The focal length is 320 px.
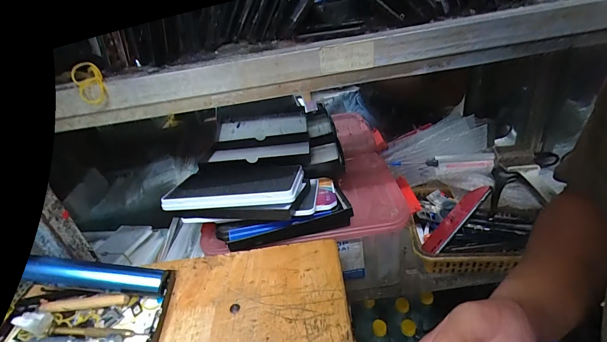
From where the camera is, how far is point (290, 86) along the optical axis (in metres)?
0.302

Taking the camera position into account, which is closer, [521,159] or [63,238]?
[63,238]

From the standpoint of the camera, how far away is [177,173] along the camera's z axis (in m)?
0.711

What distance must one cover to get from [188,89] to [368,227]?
289mm

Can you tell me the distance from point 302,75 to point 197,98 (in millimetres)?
100

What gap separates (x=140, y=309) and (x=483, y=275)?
0.492 m

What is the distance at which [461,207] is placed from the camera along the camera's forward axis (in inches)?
22.47

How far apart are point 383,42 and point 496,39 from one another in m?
0.099

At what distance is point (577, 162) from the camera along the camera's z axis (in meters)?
0.341

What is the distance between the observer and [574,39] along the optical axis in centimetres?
28.9

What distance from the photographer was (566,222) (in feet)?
1.074

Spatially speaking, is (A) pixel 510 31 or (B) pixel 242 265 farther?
(B) pixel 242 265

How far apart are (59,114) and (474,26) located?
38.3 centimetres

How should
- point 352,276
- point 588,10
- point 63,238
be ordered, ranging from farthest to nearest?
point 352,276 → point 63,238 → point 588,10

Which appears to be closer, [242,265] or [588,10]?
[588,10]

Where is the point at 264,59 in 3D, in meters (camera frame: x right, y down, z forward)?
(-0.034, -0.097, 0.283)

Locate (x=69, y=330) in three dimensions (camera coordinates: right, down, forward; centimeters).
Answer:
(-23.7, 16.2, 32.9)

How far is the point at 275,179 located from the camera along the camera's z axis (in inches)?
18.21

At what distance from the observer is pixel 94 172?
0.773 m

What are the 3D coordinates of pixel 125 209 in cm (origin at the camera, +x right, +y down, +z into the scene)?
(-35.4, 7.7, 64.6)

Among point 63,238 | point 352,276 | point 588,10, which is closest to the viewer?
point 588,10

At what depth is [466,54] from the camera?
11.33 inches

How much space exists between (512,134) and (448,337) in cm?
56.4
